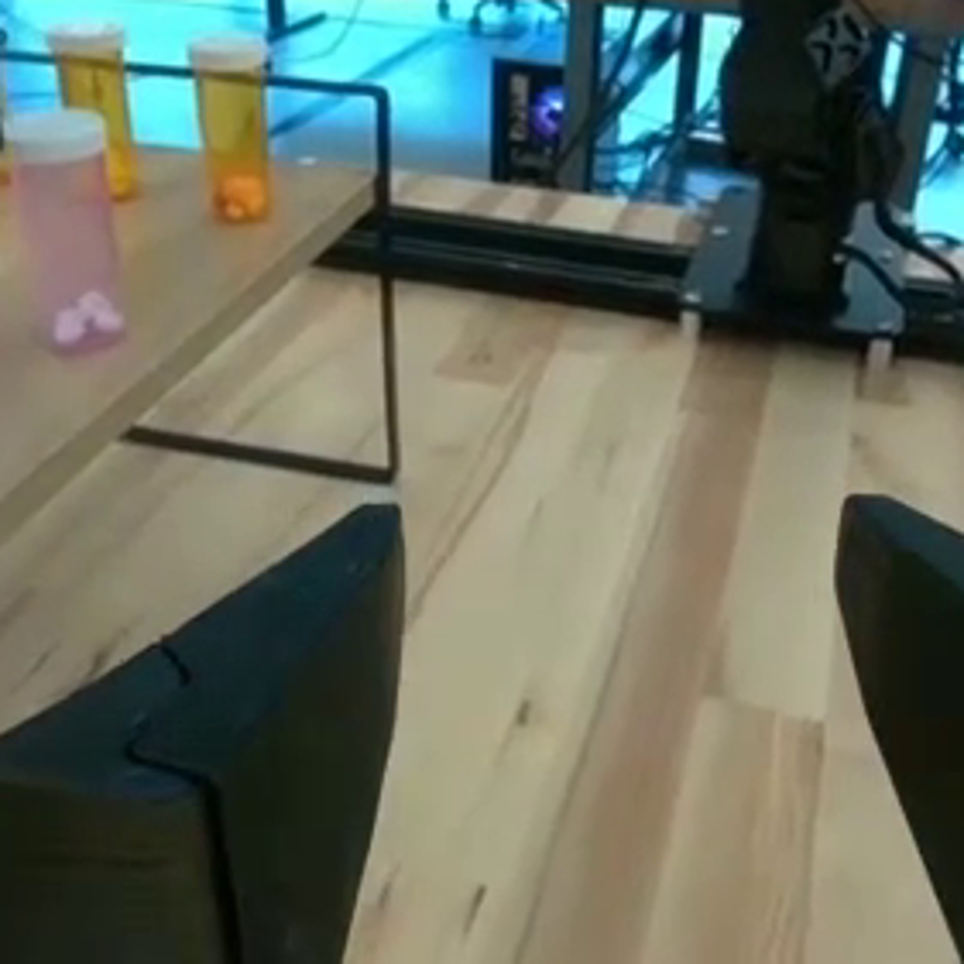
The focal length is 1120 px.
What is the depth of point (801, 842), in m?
0.346
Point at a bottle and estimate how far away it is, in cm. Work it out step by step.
Position in the image: (53, 142)
Edges: (54, 115), (79, 350)
Span in the image = sqrt((79 - 54)**2 + (350 - 115)**2) = 236 px
Real span ~ 6.4 cm
Depth = focal length * real span / span in the image = 1120 * 6.4 / 236 = 30.4 cm
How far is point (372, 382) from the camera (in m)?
0.591
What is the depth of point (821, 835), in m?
0.349
